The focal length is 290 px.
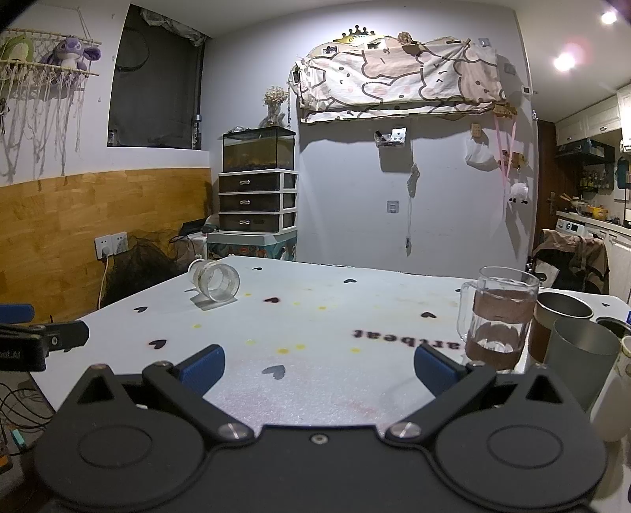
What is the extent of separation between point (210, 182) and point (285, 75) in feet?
2.418

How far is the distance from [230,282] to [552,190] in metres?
3.592

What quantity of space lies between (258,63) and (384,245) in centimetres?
120.9

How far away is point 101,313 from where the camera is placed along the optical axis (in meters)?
0.463

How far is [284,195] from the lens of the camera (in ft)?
4.174

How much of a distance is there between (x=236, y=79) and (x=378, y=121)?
86.7 centimetres

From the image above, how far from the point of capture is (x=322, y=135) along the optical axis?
1295mm

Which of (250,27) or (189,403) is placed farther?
(250,27)

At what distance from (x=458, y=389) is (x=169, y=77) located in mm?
1797

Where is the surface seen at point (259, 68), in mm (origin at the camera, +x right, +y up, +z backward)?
(-342, 1124, -1292)

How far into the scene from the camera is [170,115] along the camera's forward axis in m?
1.265

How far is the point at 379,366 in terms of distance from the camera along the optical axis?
35.2 cm

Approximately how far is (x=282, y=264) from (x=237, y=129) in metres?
0.870

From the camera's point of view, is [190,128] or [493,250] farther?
[190,128]

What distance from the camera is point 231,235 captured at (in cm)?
124.9

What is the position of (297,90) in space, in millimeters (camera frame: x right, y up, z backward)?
(-123, 897, -1231)

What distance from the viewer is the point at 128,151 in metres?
1.016

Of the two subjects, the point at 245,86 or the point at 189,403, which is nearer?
the point at 189,403

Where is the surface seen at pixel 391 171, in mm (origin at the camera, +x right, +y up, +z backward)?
(310, 461, -1237)

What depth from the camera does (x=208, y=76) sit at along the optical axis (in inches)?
54.96

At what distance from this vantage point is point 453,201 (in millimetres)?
1173

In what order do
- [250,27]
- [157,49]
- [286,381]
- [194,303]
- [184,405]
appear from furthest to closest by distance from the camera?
[250,27], [157,49], [194,303], [286,381], [184,405]

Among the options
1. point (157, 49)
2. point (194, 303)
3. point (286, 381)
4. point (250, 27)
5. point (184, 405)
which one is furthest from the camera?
point (250, 27)
